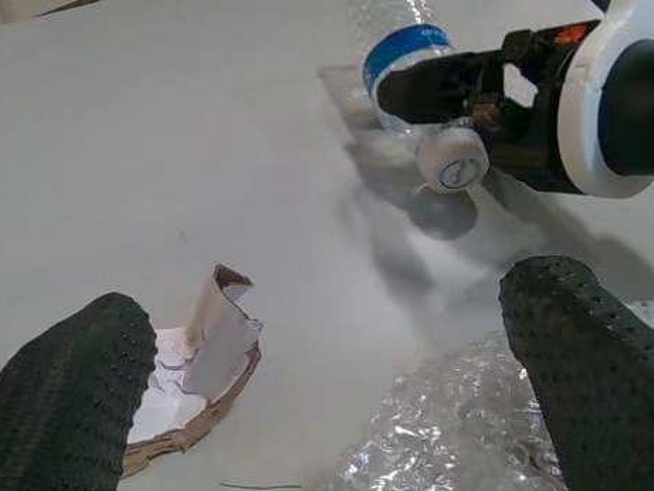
Give me the direct distance from the spot at pixel x=143, y=372 to the torn card scrap located at x=197, y=379. Answer in a sentence.

The distance of the spot at pixel x=143, y=372 from the torn card scrap located at x=197, y=379 is about 0.099 m.

Compared with the torn card scrap located at x=197, y=379, is the spot at pixel x=305, y=334 closer to the camera?

no

What margin of depth does the spot at pixel x=97, y=206 have over the spot at pixel x=143, y=372? Answer in a sentence.

Measured from the camera, the spot at pixel x=97, y=206 sits behind the spot at pixel x=143, y=372 by 0.188 m.

